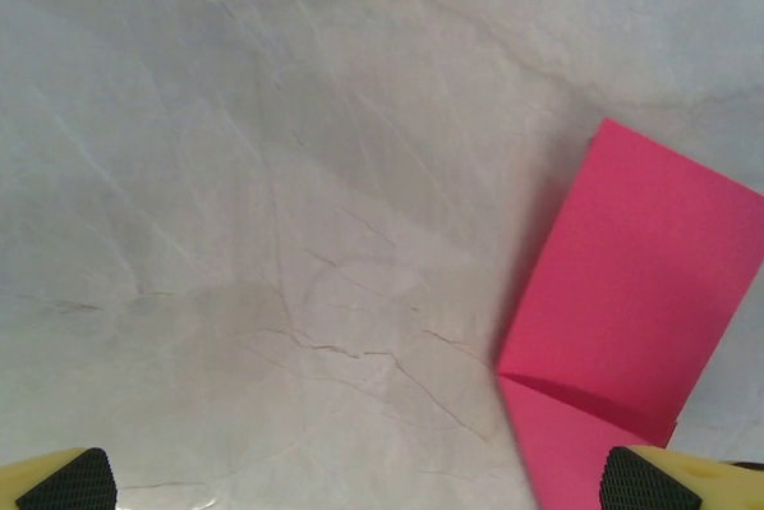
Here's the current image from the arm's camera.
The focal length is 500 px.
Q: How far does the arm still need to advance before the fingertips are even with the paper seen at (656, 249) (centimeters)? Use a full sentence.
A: The along-axis distance from the fingertips to the paper seen at (656, 249) works out to 10.3 centimeters.
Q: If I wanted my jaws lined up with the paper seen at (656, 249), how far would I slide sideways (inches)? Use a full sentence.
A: The sideways correction needed to align the end effector with the paper seen at (656, 249) is 4.4 inches right.
